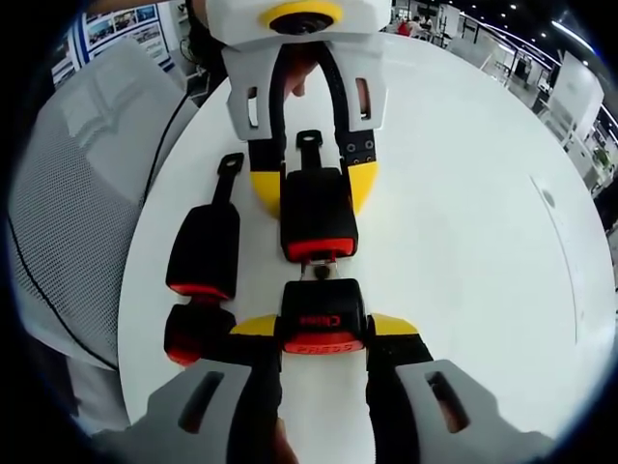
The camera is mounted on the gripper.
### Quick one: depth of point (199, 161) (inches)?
8.6 inches

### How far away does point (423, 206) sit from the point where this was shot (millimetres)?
175 millimetres

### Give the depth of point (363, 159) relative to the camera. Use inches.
5.3 inches

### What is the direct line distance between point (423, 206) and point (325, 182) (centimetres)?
9.8 centimetres

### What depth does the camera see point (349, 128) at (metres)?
0.119 metres

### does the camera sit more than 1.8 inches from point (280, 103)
yep

